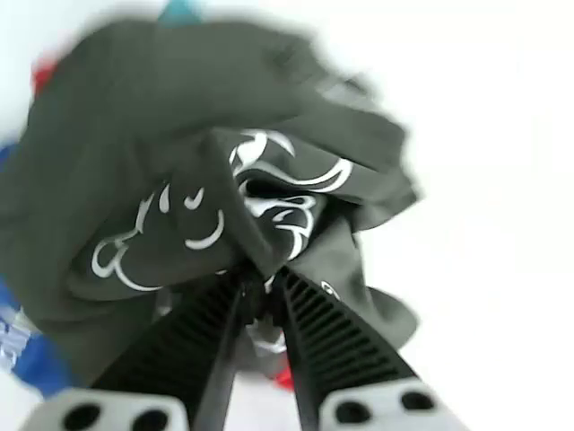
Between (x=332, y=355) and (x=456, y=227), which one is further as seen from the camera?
(x=456, y=227)

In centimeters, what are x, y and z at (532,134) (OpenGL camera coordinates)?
(16.0, 4.8, -25.8)

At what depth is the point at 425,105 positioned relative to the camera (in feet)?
0.876

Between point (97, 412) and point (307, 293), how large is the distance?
61 millimetres

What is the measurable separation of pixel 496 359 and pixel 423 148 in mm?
144

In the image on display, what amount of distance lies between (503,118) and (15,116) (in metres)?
0.350

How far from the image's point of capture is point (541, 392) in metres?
0.262

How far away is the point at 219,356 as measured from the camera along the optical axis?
91 mm

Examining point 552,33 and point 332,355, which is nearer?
point 332,355

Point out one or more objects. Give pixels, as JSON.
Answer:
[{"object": "dark shirt", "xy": [223, 161]}]

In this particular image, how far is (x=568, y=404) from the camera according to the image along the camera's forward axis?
26.0cm

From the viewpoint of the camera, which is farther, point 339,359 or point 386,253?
point 386,253

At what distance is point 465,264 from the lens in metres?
0.265

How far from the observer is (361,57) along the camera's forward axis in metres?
0.272

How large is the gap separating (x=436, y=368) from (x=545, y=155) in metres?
0.153

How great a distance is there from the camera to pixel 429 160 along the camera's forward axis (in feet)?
0.874

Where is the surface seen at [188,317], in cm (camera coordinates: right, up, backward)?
(-2.2, -2.7, -10.3)

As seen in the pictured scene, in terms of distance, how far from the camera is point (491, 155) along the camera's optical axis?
26.2 cm
